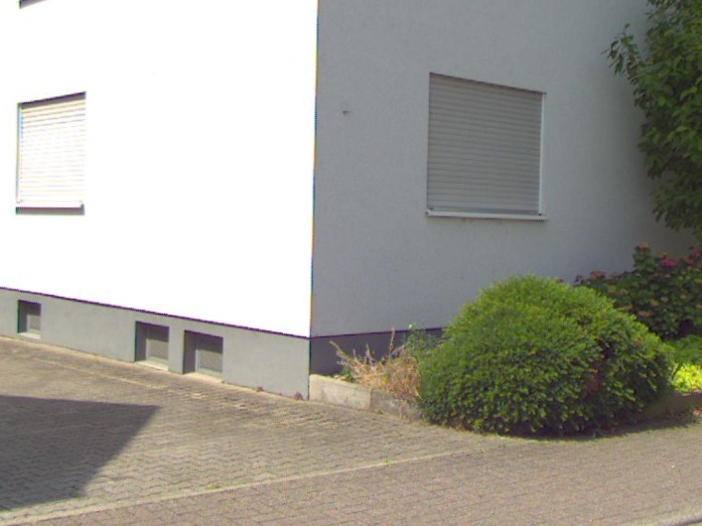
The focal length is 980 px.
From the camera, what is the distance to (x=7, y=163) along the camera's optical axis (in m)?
13.3

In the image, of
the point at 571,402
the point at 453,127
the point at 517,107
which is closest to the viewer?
the point at 571,402

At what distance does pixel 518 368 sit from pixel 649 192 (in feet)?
16.4

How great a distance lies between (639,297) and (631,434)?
389 cm

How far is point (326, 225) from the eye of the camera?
895cm

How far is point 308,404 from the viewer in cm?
848

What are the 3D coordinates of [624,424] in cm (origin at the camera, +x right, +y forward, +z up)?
(210, 773, -120)

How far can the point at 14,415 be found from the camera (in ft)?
26.0

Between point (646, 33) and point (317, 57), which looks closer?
point (317, 57)

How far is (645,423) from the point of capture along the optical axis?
780cm

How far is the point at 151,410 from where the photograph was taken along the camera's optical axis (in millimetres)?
8143

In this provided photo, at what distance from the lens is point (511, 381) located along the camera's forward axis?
23.9ft

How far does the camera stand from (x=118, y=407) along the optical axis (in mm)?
8238

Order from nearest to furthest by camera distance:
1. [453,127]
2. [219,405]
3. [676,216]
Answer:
[219,405], [453,127], [676,216]

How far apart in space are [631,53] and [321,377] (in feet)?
19.2

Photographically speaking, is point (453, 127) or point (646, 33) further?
point (646, 33)

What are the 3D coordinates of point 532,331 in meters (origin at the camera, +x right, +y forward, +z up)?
(1.37, 7.51, -0.50)

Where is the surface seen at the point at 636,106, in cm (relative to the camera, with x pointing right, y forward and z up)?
(360, 1254, 190)

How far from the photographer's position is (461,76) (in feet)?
33.6

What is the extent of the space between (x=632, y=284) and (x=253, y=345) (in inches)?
176

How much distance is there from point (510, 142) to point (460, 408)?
13.8 feet

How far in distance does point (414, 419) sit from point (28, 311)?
7489 mm

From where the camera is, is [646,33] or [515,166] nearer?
[515,166]
